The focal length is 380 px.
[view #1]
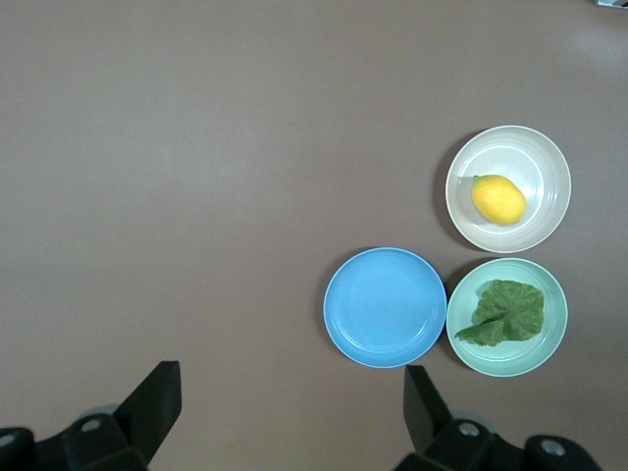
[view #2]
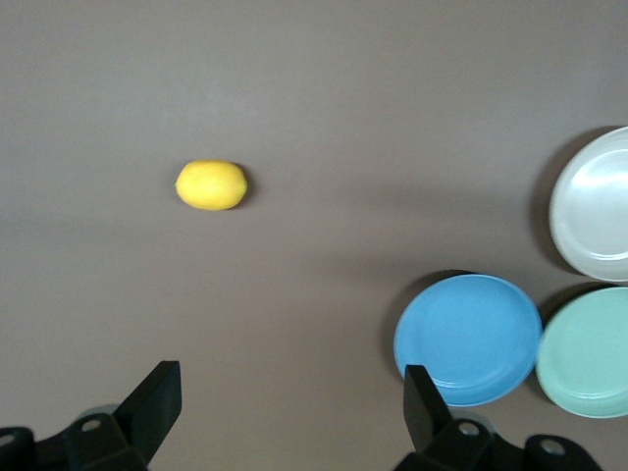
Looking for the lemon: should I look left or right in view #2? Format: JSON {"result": "left"}
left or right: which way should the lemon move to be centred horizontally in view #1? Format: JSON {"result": "left"}
